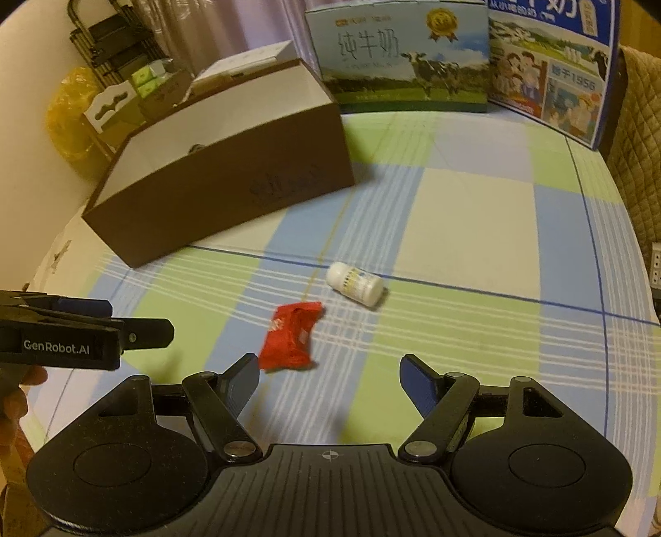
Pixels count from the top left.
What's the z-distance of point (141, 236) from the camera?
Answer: approx. 0.341 meters
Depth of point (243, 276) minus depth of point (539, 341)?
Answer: approx. 0.111 meters
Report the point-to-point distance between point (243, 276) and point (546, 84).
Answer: approx. 0.524 meters
